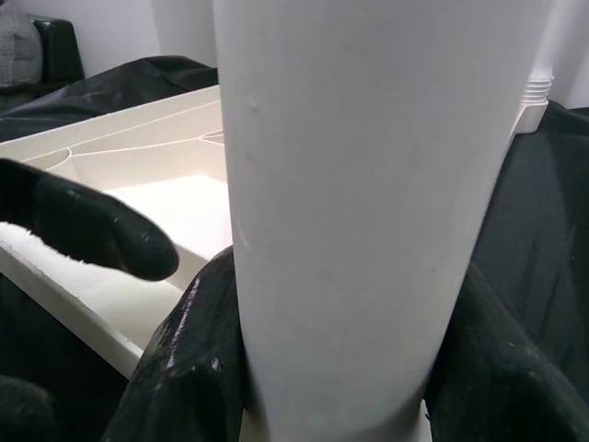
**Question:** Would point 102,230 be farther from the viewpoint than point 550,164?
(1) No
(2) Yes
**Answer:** 1

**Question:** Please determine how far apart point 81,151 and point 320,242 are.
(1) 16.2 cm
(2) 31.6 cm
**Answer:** 2

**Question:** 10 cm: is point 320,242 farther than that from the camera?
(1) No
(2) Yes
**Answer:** 1

